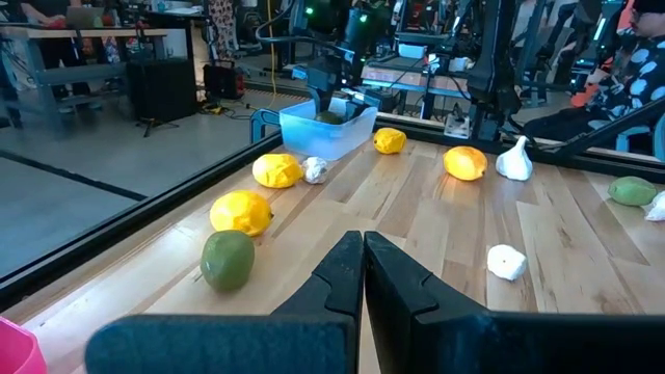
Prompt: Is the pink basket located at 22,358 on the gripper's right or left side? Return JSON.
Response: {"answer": "left"}

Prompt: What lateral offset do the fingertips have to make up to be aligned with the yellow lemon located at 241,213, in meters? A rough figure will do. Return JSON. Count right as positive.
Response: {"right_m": -0.11}

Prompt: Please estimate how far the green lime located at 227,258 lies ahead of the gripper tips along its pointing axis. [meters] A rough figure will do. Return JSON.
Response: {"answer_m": 0.15}

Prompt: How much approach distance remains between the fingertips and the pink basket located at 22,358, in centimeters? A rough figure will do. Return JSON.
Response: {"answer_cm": 4}

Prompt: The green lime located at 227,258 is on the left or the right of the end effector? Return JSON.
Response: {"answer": "left"}

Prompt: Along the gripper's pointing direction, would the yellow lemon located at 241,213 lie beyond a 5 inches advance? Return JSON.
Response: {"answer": true}

